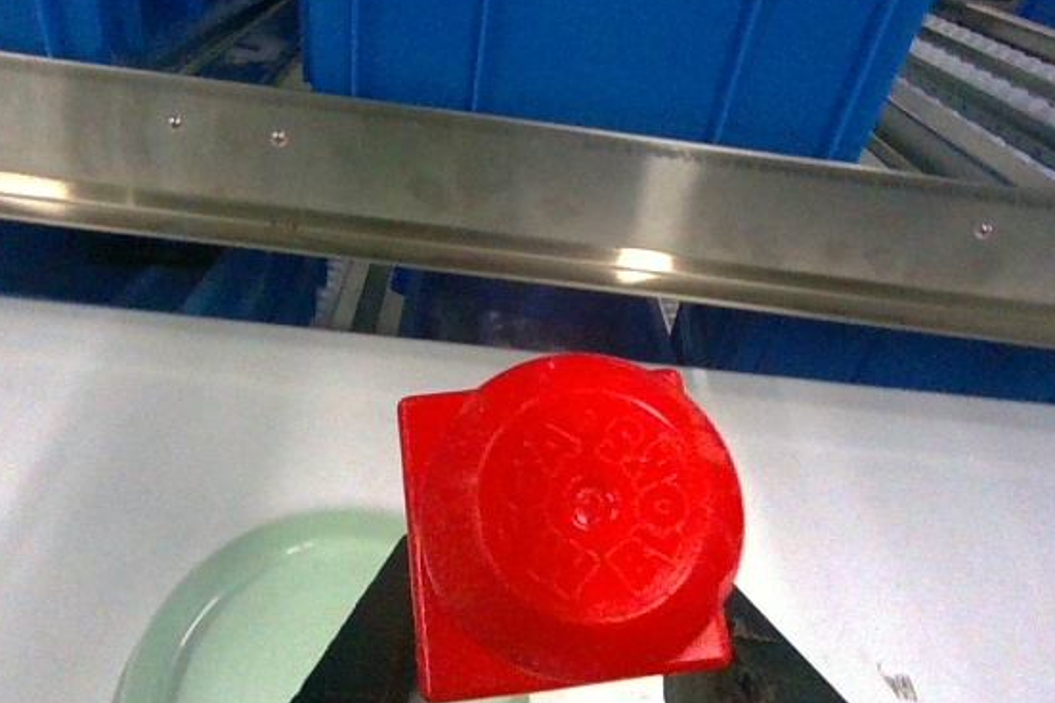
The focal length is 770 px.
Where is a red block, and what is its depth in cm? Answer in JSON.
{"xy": [574, 505], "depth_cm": 6.7}
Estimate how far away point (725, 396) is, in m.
0.547
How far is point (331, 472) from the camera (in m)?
0.455
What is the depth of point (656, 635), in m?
0.065
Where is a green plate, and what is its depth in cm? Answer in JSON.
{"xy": [236, 639], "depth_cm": 37.5}
